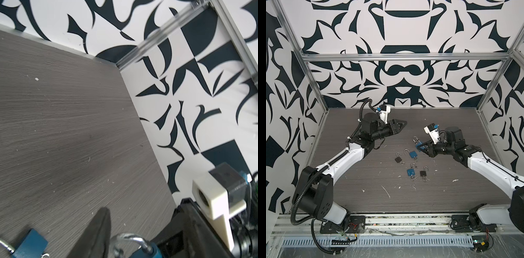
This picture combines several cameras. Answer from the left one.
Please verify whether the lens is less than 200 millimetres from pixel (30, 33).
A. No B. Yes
A
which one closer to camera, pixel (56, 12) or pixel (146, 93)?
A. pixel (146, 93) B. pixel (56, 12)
B
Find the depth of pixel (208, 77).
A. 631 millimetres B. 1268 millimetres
A
